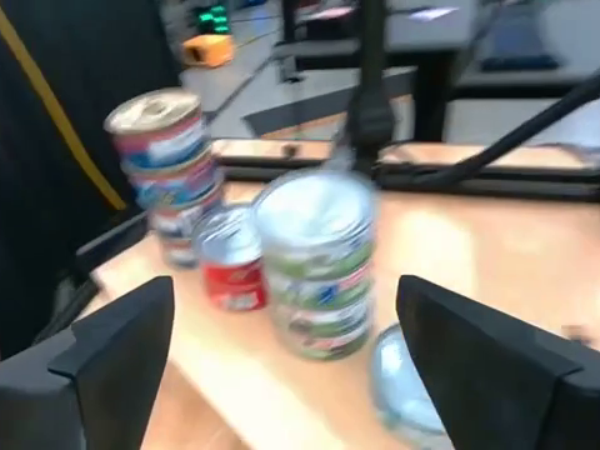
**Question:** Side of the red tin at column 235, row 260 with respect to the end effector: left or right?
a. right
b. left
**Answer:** b

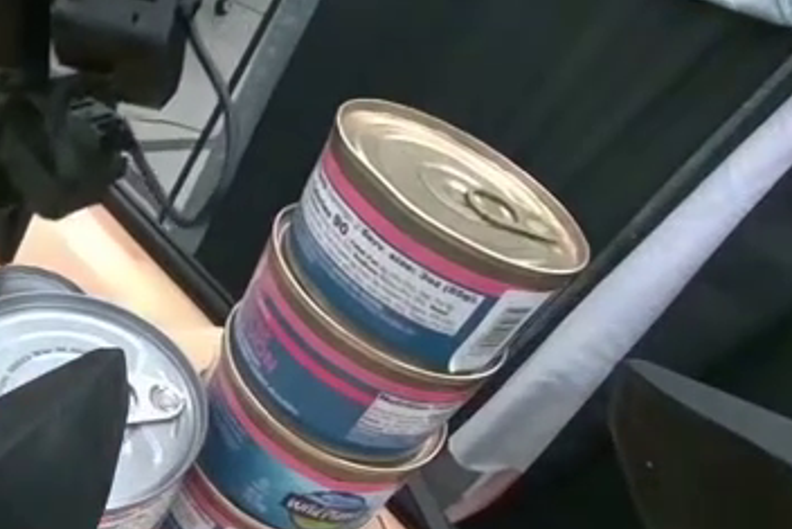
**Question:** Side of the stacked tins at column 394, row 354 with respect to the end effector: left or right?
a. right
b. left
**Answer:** a

